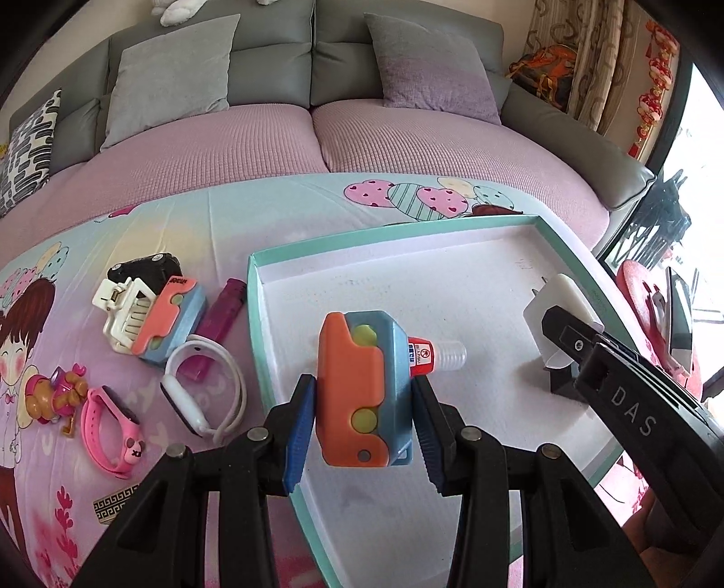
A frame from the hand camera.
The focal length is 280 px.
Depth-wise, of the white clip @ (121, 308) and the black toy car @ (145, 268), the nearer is the white clip.
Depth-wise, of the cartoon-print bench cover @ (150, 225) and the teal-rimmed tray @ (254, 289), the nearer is the teal-rimmed tray.
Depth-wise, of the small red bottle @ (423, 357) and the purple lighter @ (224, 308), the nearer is the small red bottle.
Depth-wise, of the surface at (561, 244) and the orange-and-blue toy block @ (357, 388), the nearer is the orange-and-blue toy block @ (357, 388).
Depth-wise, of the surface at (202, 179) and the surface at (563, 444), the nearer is the surface at (563, 444).
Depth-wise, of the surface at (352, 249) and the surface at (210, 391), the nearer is the surface at (210, 391).
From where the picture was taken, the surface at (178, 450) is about 2.4 in away.
